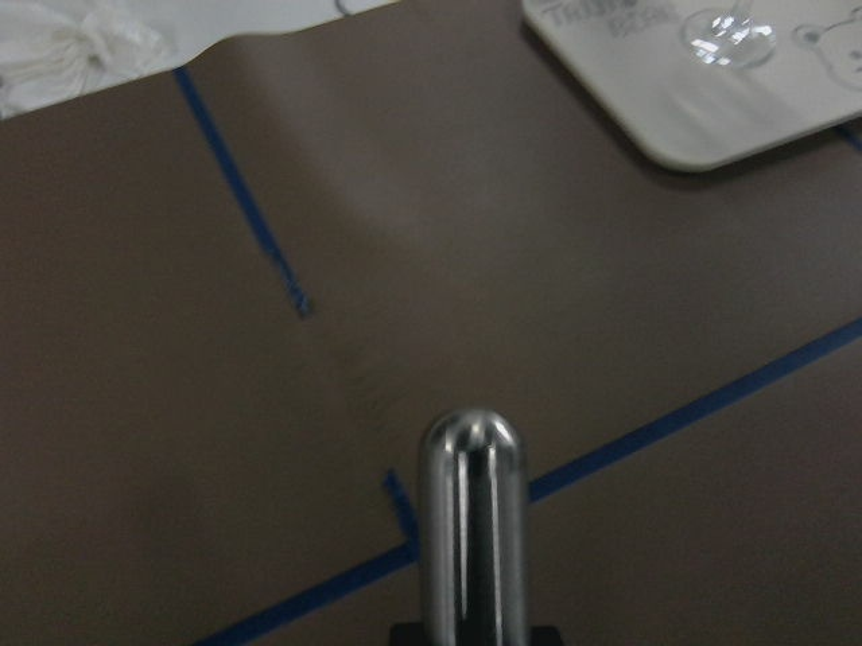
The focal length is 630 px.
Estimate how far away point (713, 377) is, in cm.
33.9
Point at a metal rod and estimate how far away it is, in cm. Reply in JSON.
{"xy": [472, 456], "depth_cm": 11.8}
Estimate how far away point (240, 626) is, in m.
0.28
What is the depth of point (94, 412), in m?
0.33
